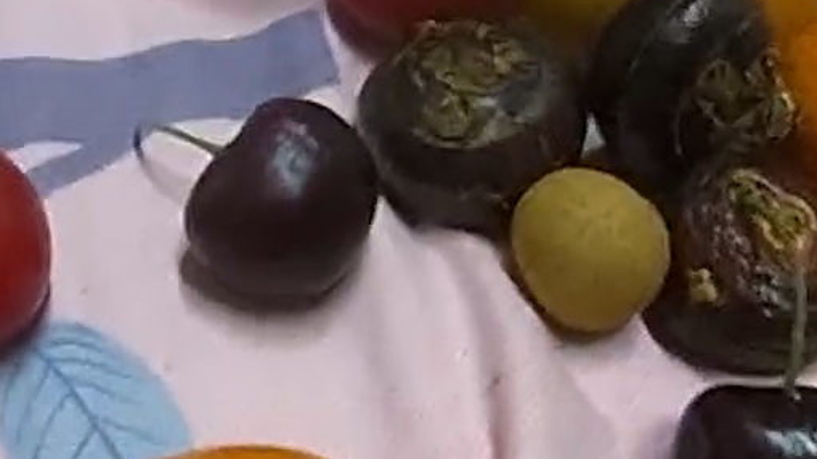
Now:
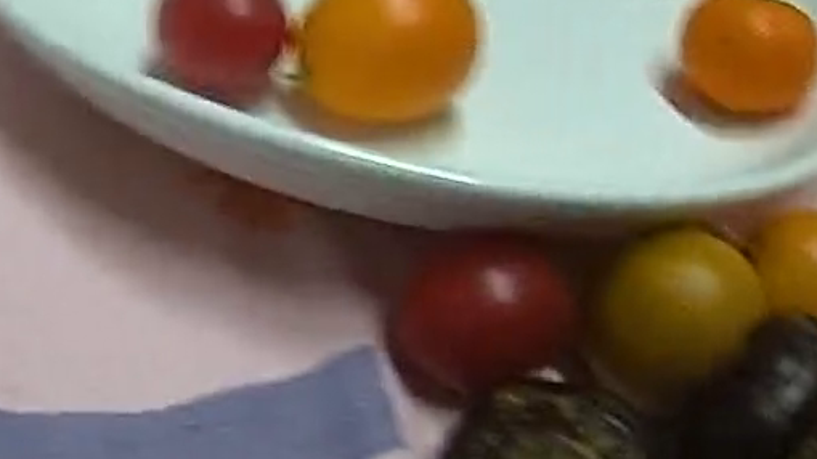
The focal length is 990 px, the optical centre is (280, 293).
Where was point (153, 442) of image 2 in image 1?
[110, 77]
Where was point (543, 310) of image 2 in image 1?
out of view
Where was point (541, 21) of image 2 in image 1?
out of view
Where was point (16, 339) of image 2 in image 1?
out of view
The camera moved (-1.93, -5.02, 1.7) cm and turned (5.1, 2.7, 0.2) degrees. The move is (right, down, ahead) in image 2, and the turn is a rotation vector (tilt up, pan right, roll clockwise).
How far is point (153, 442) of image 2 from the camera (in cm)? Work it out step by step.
In image 1: (110, 77)
Lens distortion: small
Without the rotation = (110, 77) rotated by (-5.1, -2.7, -0.2) degrees = (64, 167)
Shift in y = 167 - 442 = -275 px
Pixels from centre = 167 - 293 = -126 px
Depth = (focal length * move down - pixels from centre * move ahead) / shift = (990 * (-5.02) - (-126) * 1.7) / (-275) = (-4969.8 - (-214.2)) / (-275) = -4755.6 / (-275) = 17.3 cm
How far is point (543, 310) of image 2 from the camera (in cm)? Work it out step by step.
In image 1: out of view, so can't triangulate
Estimated depth ~ 17.0 cm
